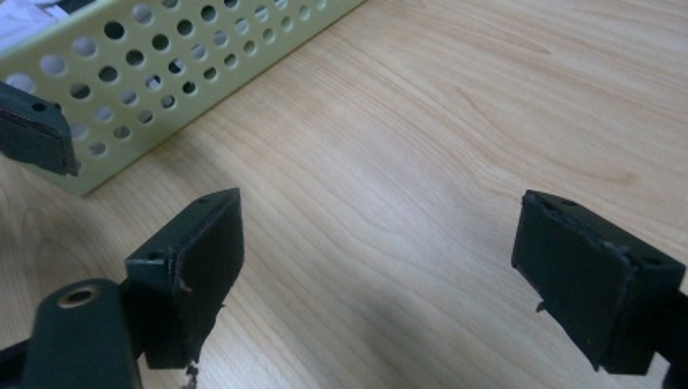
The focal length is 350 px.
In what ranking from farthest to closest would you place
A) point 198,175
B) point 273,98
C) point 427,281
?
point 273,98, point 198,175, point 427,281

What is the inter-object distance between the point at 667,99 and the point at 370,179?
162 millimetres

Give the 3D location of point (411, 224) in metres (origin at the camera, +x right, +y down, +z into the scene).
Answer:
(0.032, 0.014, 0.168)

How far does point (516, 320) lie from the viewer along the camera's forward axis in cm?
14.0

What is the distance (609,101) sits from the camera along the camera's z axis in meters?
0.189

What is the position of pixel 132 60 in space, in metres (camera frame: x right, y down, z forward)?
(-0.108, -0.068, 0.179)

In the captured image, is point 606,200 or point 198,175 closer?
point 606,200

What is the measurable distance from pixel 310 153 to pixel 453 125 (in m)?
0.081

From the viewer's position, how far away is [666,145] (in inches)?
6.74

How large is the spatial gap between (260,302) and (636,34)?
265 mm

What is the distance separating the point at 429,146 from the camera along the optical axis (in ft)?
0.622

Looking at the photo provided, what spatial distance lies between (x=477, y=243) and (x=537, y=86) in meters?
0.107

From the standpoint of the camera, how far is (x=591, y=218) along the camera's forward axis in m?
0.077

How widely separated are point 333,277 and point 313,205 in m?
0.040

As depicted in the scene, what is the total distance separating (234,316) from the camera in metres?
0.156

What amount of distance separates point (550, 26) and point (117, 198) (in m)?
0.286

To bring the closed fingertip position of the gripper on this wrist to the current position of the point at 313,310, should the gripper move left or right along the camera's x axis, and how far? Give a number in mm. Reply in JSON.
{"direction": "left", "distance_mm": 22}

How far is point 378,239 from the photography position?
0.166 m

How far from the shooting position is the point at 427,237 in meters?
0.163

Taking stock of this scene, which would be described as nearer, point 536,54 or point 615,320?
point 615,320

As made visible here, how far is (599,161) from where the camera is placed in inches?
6.74

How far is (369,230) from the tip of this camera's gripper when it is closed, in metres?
0.058

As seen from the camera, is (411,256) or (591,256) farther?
(411,256)

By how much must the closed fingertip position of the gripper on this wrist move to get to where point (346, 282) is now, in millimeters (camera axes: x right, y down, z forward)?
(-7, 33, 45)

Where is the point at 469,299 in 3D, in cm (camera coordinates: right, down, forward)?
(5.3, 4.4, 14.7)

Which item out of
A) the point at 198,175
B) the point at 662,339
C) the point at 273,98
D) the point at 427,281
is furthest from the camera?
the point at 273,98

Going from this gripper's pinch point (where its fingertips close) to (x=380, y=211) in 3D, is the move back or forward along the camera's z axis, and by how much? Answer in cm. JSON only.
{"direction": "forward", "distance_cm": 6.1}
